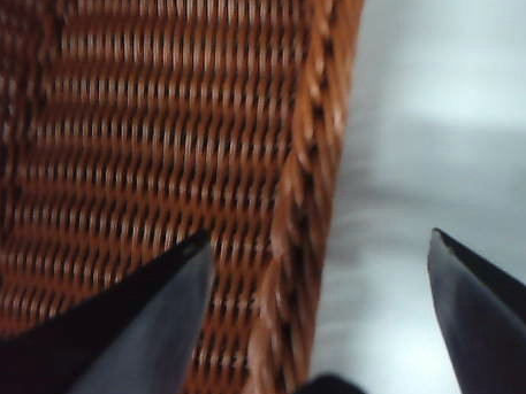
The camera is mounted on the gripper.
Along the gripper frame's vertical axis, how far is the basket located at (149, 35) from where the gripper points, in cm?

3.2 cm up

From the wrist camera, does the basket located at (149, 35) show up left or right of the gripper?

left

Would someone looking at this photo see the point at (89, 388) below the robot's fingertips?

yes

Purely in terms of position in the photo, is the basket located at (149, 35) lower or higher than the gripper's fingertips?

higher

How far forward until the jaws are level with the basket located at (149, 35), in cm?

roughly 13.0 cm

